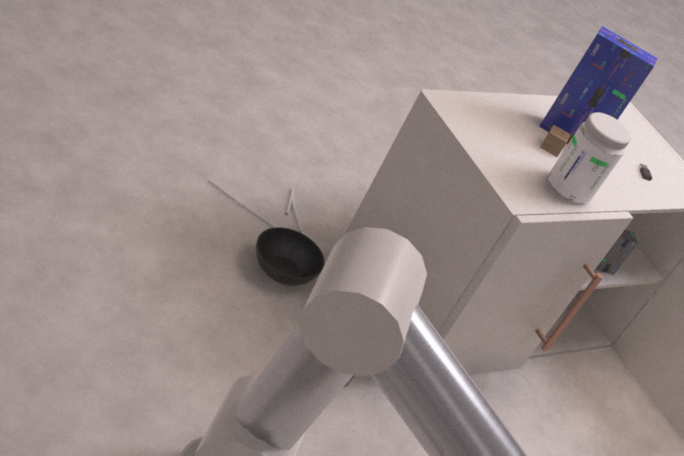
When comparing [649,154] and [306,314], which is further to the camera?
[649,154]

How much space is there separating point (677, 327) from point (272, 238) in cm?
67.8

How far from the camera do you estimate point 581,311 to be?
189.4 cm

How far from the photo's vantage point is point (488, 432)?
3.497ft

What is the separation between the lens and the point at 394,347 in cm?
104.8

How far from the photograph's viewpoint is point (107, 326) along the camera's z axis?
4.755 ft

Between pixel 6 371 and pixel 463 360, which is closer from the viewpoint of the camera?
pixel 6 371

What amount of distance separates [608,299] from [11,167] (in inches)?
40.11

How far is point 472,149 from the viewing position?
1.491 m

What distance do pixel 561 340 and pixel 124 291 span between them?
75.2 centimetres

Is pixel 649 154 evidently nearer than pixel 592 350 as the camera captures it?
Yes

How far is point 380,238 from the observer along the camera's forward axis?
110.2 cm

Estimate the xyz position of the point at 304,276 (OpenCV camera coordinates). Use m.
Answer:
(-0.059, 0.075, 1.670)

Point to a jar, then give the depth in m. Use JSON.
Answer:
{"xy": [589, 158], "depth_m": 1.440}

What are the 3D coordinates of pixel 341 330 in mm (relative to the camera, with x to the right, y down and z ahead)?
(0, 101, 1054)

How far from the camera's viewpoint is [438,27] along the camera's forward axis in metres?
2.532

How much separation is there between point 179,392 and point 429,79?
1135 millimetres

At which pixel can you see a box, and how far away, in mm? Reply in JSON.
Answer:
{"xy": [600, 83], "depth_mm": 1547}

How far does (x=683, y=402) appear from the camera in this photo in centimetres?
174.5
